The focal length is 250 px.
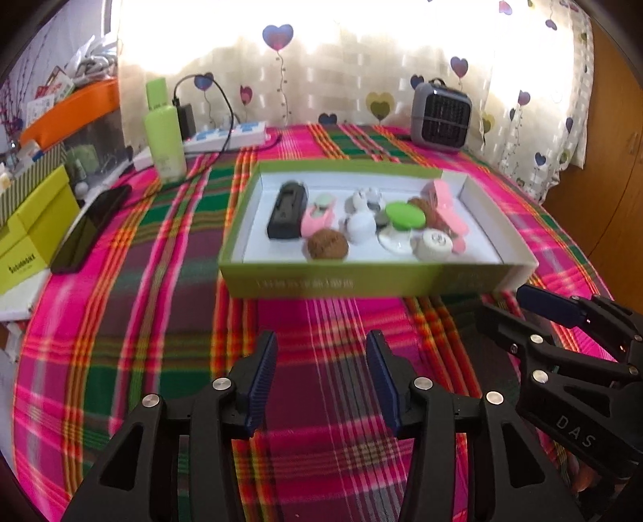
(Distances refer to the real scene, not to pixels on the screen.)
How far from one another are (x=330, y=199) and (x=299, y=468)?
196mm

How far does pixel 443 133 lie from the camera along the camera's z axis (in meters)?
0.358

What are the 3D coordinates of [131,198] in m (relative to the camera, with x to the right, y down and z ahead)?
(-0.273, -0.108, 0.267)

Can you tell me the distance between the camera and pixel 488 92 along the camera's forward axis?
15.30 inches

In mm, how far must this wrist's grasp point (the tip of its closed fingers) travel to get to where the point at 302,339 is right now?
19

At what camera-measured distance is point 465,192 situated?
248mm

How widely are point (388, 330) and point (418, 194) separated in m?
0.179

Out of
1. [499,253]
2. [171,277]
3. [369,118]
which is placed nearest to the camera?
[171,277]

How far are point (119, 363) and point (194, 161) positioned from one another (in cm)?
33.1

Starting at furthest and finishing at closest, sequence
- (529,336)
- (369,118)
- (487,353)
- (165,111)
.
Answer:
(369,118) > (165,111) > (487,353) > (529,336)

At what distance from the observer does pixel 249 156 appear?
0.327m

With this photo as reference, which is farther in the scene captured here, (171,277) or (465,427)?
(171,277)

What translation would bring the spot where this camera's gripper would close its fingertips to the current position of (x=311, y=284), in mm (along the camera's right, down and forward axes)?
(-5, -28, 20)

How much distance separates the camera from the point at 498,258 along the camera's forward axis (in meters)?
0.195

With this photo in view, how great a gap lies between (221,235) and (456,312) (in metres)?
0.202

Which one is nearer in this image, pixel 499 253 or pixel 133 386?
pixel 133 386

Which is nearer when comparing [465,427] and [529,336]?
[465,427]

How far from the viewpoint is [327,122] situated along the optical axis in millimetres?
472

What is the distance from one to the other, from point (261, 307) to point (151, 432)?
0.114 m

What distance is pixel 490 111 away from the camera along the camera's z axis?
46.8 cm

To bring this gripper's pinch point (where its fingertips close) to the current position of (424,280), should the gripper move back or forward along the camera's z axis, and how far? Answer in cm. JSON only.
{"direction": "forward", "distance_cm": 2.1}

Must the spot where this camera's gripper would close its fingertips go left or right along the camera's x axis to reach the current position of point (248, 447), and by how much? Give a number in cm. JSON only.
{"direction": "left", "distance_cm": 3.7}

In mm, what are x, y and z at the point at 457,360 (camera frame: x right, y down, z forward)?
(87, 56, 134)

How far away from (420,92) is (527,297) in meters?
0.382

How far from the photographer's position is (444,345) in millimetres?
142

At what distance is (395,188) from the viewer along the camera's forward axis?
256 millimetres

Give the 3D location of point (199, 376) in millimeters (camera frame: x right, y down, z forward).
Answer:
(-72, 61, 124)
